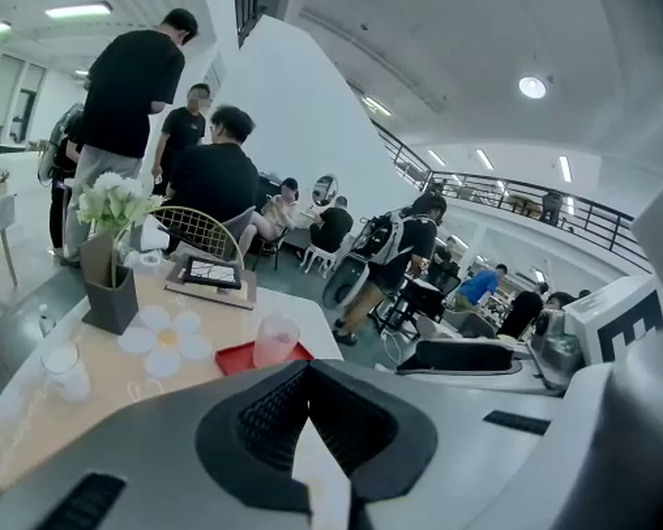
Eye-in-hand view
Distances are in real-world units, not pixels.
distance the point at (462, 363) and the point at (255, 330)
1.3 feet.
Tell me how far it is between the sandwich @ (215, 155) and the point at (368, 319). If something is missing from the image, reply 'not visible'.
not visible
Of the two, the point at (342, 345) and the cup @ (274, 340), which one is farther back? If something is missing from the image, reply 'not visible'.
The point at (342, 345).
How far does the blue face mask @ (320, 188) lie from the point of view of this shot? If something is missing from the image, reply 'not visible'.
not visible
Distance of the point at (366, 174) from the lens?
11.4 feet.
